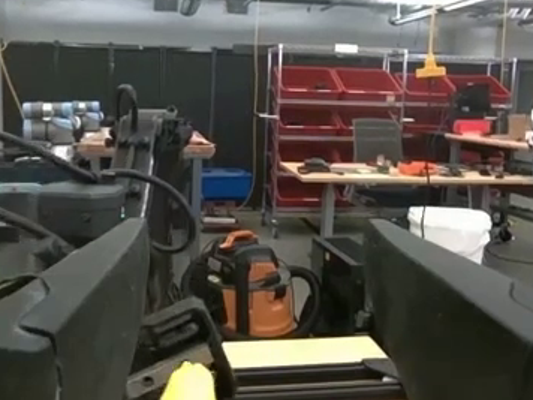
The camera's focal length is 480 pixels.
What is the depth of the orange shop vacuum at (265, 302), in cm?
229.3
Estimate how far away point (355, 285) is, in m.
2.22
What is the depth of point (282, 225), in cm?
420.1
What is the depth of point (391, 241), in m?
0.09
